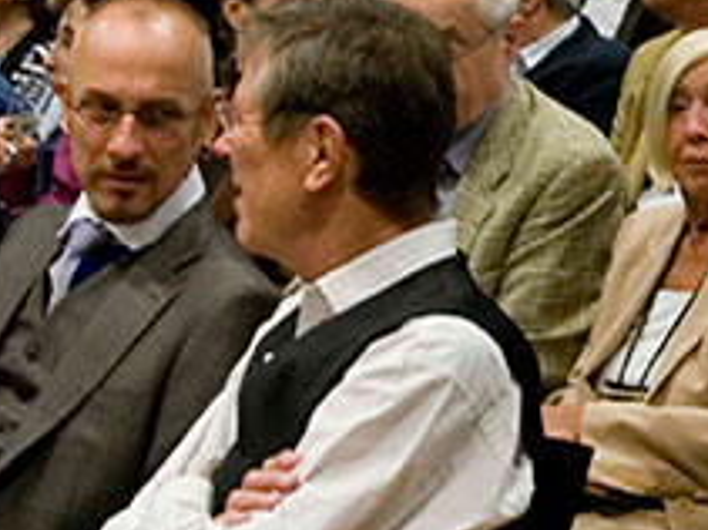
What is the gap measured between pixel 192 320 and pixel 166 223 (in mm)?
165

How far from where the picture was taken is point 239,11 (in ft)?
18.3

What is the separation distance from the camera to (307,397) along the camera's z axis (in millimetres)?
2807

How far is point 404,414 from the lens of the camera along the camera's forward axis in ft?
8.89

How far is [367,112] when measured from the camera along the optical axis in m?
2.85

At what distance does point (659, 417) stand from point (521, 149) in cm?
68

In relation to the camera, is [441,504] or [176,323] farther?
[176,323]

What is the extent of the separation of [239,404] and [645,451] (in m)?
0.89

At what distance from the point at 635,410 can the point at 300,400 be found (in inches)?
37.4

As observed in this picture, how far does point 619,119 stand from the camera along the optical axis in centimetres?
494

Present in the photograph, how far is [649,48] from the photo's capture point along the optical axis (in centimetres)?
510

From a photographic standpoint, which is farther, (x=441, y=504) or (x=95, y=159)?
(x=95, y=159)

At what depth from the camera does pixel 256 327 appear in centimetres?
331

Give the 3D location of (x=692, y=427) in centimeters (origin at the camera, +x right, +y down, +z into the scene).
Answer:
(44, 21, 364)

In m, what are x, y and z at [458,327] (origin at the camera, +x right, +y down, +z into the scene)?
(0.10, 0.06, 2.74)

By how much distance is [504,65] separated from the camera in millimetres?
4491

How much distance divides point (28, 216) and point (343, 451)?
104 cm

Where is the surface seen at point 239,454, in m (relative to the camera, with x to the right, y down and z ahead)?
(-0.11, 0.19, 2.90)

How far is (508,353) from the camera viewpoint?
2.78 metres

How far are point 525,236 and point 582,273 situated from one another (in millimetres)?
100
